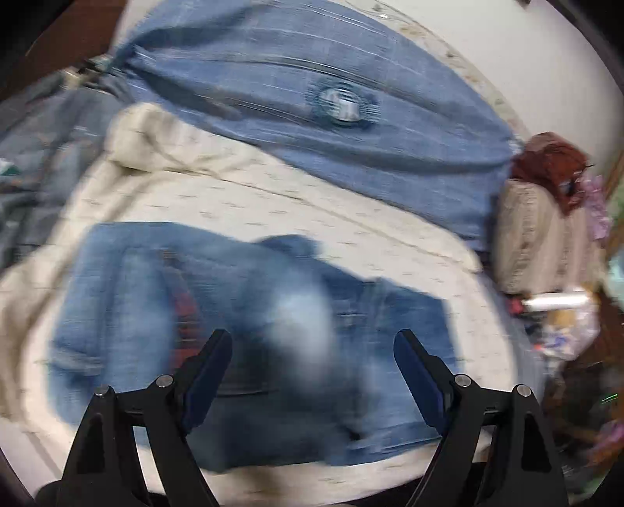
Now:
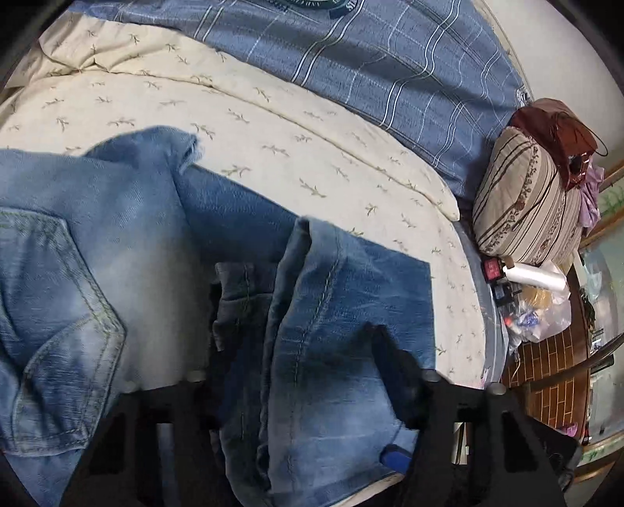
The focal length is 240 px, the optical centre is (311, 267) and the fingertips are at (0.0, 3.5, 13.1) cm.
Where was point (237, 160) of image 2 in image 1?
[330, 252]
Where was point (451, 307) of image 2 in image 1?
[475, 335]
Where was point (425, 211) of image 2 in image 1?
[449, 269]
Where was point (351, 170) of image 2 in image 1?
[396, 250]
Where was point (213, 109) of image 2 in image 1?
[305, 217]
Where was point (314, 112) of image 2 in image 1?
[366, 212]
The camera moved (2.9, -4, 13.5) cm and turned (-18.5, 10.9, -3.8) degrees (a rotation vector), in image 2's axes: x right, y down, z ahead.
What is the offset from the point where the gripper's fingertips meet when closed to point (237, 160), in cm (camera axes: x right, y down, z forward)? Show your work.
In image 1: (330, 252)
Lens distortion: too large to triangulate
Depth by eye ≈ 16.7 cm
Right of the camera ≈ -5.8 cm
Down from the camera ≈ -8.3 cm
From the fingertips = (right, down, depth) − fingertips = (-5.8, -8.3, 16.7) − (0.0, 3.5, 13.1) = (-5.8, -11.8, 3.6) cm
Between the fingers? no
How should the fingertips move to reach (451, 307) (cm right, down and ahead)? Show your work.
In image 1: (475, 335)
Lens distortion: too large to triangulate
Depth by eye ≈ 26.7 cm
Right of the camera ≈ 18.0 cm
Down from the camera ≈ 5.1 cm
From the fingertips = (right, down, depth) − fingertips = (18.0, 5.1, 26.7) − (0.0, 3.5, 13.1) = (18.0, 1.6, 13.6) cm
Between the fingers? no
